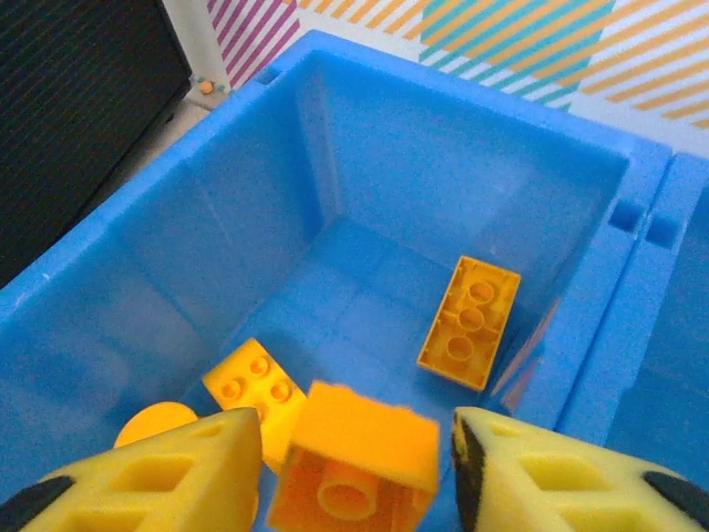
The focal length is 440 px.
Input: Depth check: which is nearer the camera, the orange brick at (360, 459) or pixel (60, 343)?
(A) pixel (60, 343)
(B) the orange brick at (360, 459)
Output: B
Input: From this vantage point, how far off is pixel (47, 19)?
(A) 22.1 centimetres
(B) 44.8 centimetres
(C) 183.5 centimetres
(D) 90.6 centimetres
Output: A
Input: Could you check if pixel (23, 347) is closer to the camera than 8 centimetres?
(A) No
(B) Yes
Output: A
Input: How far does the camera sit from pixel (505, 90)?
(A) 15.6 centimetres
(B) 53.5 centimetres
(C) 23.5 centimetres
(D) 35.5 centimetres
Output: C
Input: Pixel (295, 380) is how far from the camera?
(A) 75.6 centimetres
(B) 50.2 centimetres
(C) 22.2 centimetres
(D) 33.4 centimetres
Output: C
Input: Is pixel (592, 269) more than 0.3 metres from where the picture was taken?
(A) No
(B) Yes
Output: A
